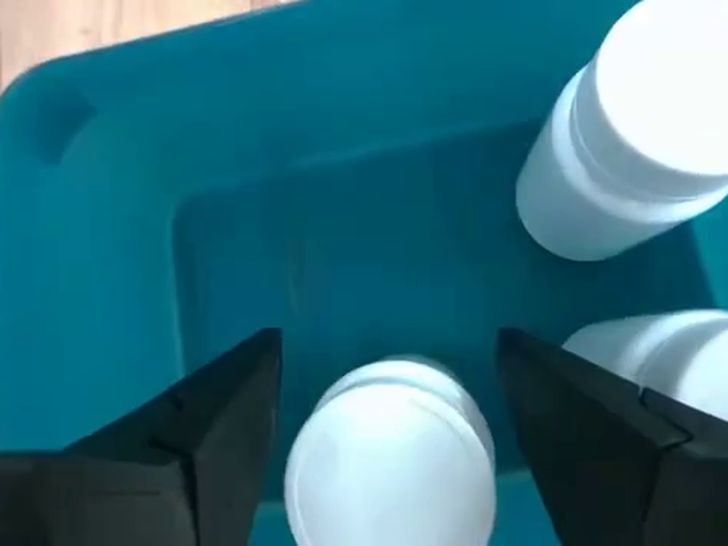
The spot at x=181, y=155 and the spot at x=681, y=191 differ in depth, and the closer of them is the spot at x=681, y=191.
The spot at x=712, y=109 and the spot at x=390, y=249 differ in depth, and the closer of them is the spot at x=712, y=109.
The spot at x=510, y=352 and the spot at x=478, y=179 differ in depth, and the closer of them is the spot at x=510, y=352.
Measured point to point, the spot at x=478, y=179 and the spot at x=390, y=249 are 4 centimeters apart.
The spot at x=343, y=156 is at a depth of 17 centimeters.
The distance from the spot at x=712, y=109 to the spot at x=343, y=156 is 11 centimeters.
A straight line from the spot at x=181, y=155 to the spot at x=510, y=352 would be 12 centimeters long.
